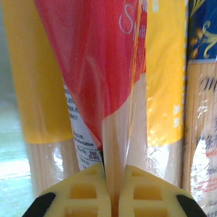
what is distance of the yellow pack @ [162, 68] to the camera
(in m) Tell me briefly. The distance from the camera to the yellow pack @ [162, 68] is 0.155 m.
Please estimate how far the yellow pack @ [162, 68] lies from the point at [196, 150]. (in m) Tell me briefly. From the yellow pack @ [162, 68] to the point at [196, 150] it is 0.087 m.
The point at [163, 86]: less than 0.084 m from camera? No.
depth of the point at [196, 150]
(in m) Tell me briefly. In camera coordinates, the point at [196, 150] has a depth of 0.170 m.
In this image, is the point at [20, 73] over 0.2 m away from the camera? No.
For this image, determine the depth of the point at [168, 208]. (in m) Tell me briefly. The camera sees the point at [168, 208] at a depth of 0.056 m.
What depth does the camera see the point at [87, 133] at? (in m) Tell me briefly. From where the picture was taken, the point at [87, 133] is about 0.089 m away.
